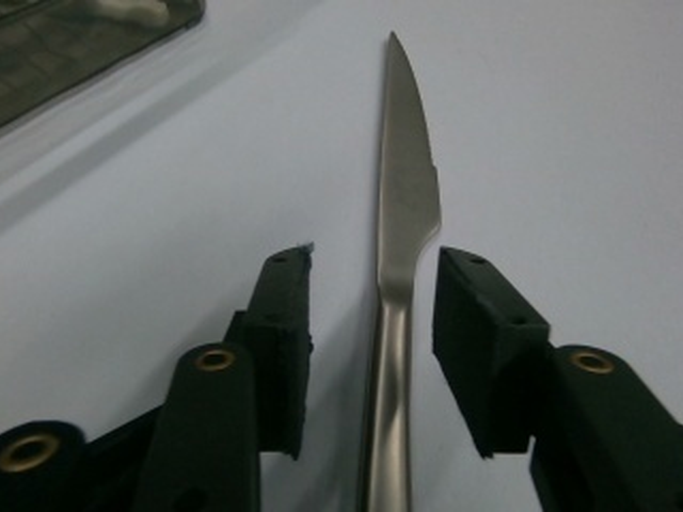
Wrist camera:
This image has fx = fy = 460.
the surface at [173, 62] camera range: 17 cm
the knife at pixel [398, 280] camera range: 14 cm
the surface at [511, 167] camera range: 17 cm
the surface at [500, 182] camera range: 17 cm
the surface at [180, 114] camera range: 16 cm
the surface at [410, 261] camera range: 14 cm
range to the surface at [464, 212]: 16 cm
